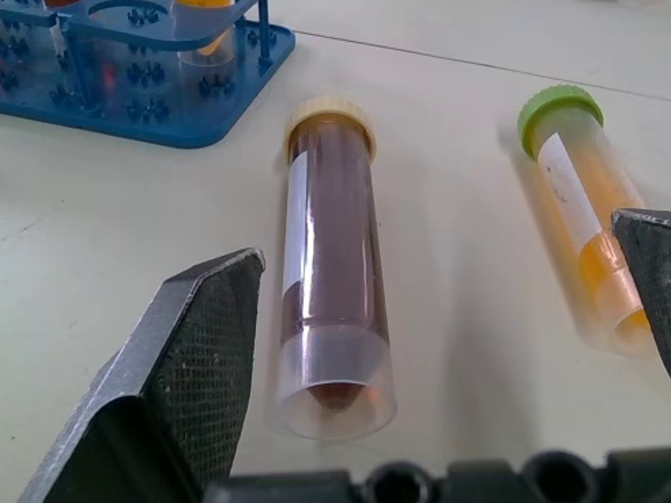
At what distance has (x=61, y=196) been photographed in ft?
0.589

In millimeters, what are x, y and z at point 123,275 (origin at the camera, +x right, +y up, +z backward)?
(-61, -7, -158)

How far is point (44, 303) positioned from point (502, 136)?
0.196 metres

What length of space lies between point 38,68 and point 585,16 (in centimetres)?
35.8

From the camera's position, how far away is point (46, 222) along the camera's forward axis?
0.170m

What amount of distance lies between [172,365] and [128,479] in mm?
13

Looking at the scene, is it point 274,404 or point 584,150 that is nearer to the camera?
point 274,404

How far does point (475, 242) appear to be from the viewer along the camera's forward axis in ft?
0.610

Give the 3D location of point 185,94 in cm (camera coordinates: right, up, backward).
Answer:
(-6.2, 6.6, -22.7)

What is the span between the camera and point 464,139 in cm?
23.8

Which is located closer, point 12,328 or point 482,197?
point 12,328

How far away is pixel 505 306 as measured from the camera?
16.5 centimetres

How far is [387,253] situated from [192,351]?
0.360ft

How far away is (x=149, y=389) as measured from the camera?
2.44 inches

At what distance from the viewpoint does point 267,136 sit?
22.0cm

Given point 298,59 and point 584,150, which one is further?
point 298,59

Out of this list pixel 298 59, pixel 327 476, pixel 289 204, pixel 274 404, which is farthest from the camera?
pixel 298 59

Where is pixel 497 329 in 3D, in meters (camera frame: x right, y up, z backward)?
(0.048, -0.023, -0.158)

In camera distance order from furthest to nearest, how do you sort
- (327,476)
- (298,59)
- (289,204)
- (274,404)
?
(298,59) > (289,204) > (274,404) > (327,476)

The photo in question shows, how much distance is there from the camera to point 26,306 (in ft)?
0.480

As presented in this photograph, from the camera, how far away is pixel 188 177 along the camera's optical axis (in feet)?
0.637

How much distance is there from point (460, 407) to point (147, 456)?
9.2 cm

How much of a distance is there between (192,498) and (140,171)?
0.479 feet
